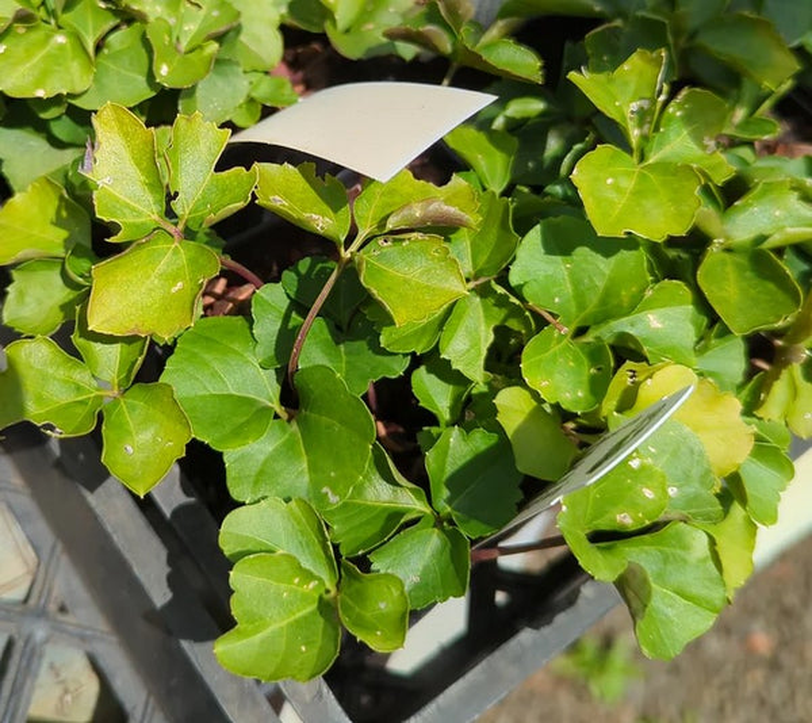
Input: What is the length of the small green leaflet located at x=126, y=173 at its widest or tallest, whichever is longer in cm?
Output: 3.7
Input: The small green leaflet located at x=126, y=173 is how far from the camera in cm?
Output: 37.8
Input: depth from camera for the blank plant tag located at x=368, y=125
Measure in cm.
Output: 38.9
